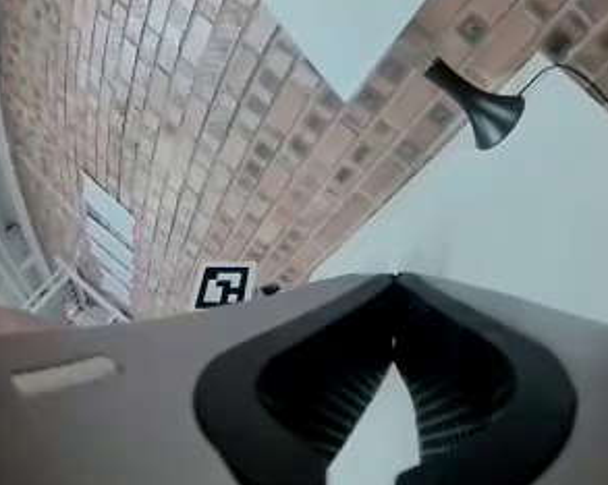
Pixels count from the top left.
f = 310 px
deeper object, point (200, 23) vs the lamp at pixel (349, 1): point (200, 23)
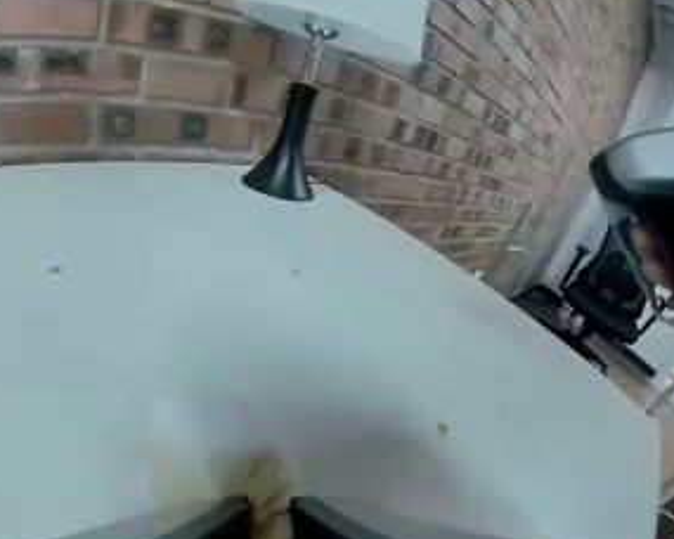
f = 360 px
deeper object, point (459, 228) vs point (140, 100): point (459, 228)
